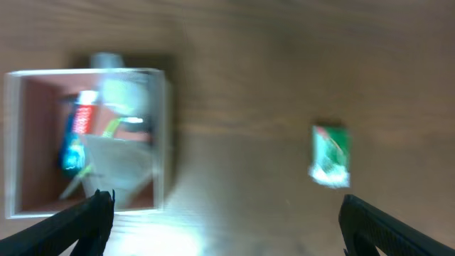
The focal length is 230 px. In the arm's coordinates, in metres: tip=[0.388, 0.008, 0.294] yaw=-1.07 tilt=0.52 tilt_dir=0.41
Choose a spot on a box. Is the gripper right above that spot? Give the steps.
Box: at (37, 182)
Where the gripper would land: (216, 163)
Gap right in the image: about -0.266 m
Gap up in the image: about -0.025 m
Image right, in the arm's axes = (cos(yaw), sin(yaw)) = (cos(-1.07), sin(-1.07)) = (0.480, -0.877)
Image up, in the arm's axes = (-sin(yaw), cos(yaw)) = (0.877, 0.480)
Move = gap right * image right + gap up * image up = -0.266 * (0.480, -0.877) + (-0.025) * (0.877, 0.480) = (-0.150, 0.221) m
Target = tip + move = (0.388, 0.008) + (-0.150, 0.221) = (0.238, 0.229) m
Length of the move = sqrt((-0.150)^2 + 0.221^2) = 0.267 m
Lined up (within 0.02 m)? 0.267 >= 0.02, so no
